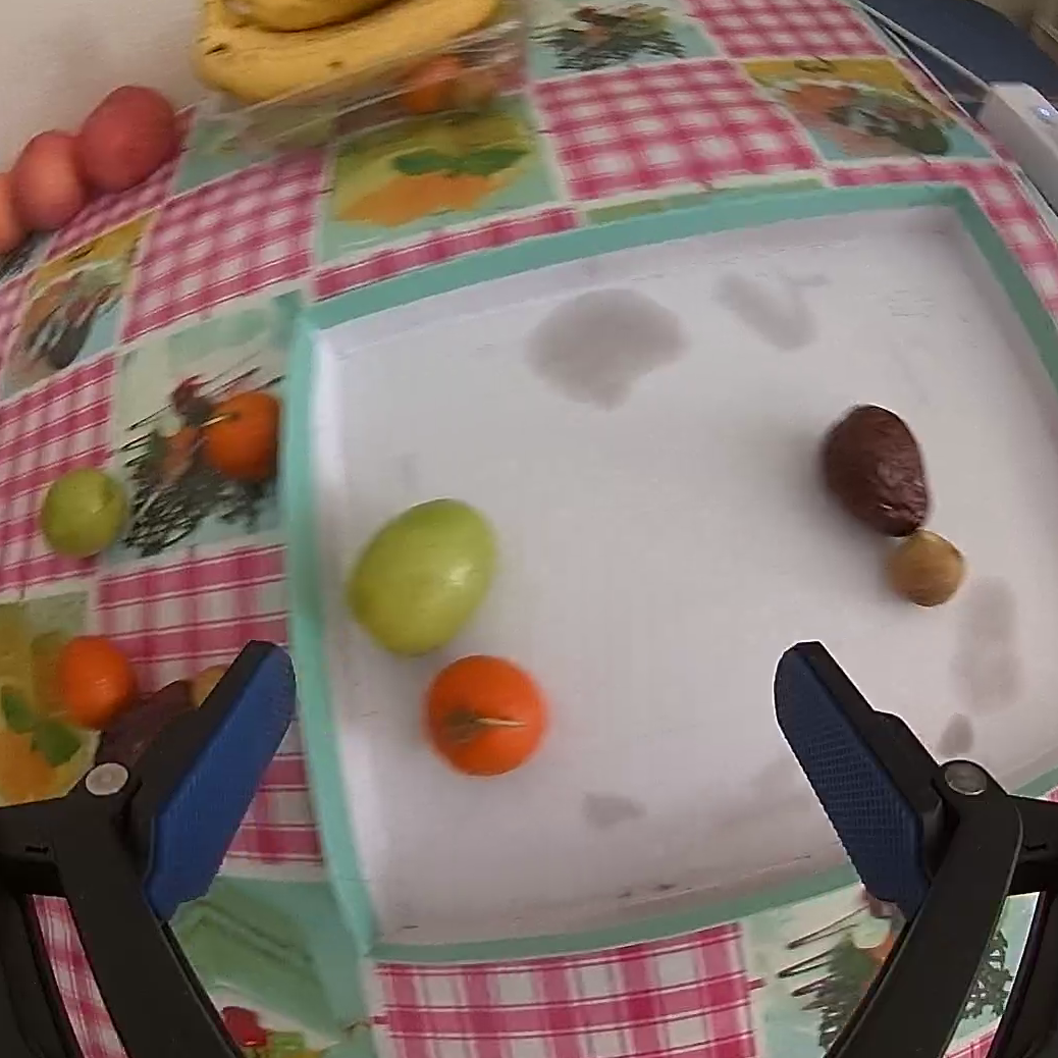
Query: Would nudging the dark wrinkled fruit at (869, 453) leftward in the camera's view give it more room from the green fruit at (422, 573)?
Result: no
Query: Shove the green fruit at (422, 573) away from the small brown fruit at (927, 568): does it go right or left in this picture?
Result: left
